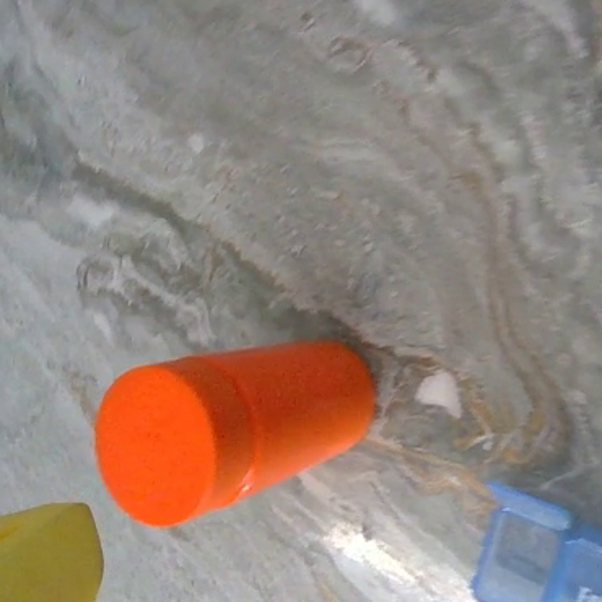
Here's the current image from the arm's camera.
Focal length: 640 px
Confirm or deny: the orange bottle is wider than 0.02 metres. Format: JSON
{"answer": true}
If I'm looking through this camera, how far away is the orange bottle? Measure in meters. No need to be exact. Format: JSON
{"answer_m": 0.19}
